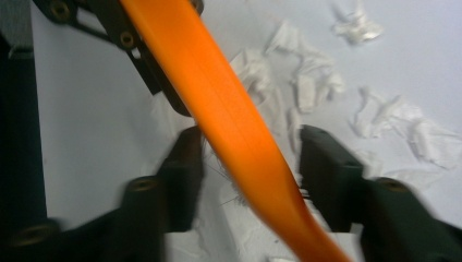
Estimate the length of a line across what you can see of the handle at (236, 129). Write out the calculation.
Real size ≈ 1.9 cm
Opposite edges: (211, 145), (259, 115)
Size in the image = √((259 - 211)² + (145 - 115)²) = 57 px
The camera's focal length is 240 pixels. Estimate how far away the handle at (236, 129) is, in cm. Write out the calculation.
Depth = focal length × real size / size in the image = 240 × 1.9 / 57 = 8.0 cm
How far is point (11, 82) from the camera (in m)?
0.196
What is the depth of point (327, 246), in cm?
8.4
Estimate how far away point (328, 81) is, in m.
0.222
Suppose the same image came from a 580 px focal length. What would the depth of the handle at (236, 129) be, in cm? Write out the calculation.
Depth = focal length × real size / size in the image = 580 × 1.9 / 57 = 19.3 cm
